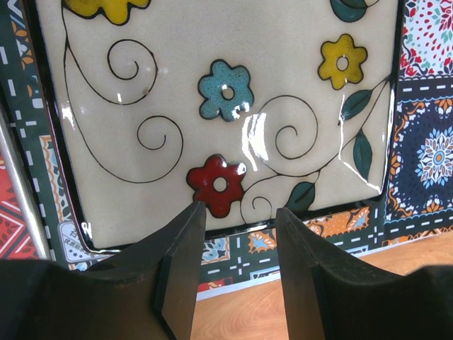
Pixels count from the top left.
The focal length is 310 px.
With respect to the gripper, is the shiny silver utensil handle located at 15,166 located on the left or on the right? left
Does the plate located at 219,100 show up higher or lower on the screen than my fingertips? higher
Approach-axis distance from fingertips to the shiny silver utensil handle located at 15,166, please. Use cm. approx. 2.6 cm
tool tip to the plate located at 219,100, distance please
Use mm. approx. 72 mm
